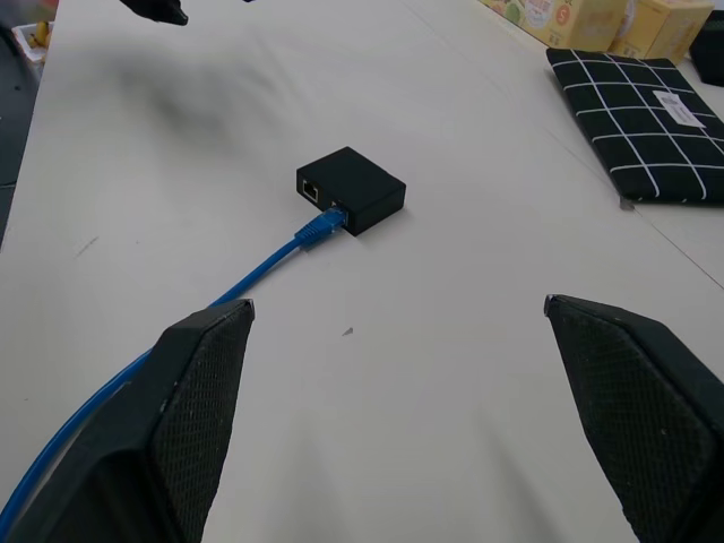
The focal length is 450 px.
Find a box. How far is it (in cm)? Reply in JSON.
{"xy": [660, 28], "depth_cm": 43.9}
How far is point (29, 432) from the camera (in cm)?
17.4
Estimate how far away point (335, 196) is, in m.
0.260
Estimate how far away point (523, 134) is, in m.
0.362
